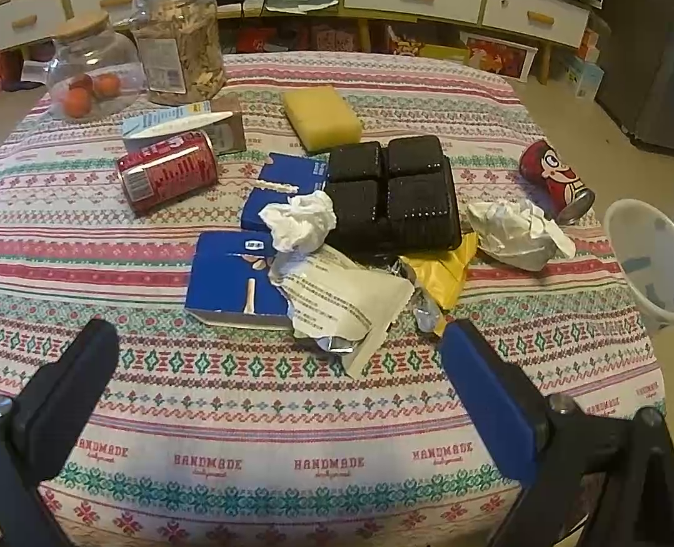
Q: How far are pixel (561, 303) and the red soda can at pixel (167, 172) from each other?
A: 0.35 m
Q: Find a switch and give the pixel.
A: Not in view
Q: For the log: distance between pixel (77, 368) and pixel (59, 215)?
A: 0.30 m
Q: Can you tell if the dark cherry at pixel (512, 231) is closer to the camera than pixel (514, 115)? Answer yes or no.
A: Not in view
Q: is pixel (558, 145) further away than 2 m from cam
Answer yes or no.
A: No
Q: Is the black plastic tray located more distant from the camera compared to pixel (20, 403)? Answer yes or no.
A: Yes
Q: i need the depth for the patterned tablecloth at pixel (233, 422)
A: 0.22 m
